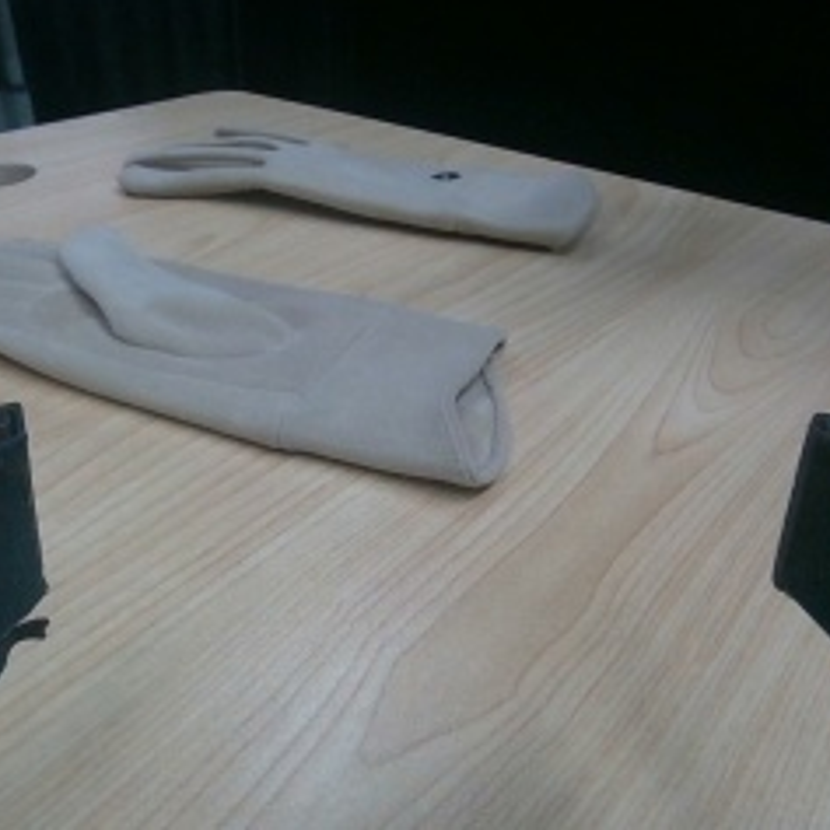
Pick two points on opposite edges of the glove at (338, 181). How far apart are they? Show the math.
Real size ≈ 24.1 cm
Endpoints: (136, 157), (592, 212)
Apparent size = √((592 − 136)² + (212 − 157)²) = 459 px
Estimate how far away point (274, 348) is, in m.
0.270
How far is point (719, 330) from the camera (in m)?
0.283
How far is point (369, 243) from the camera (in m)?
0.350
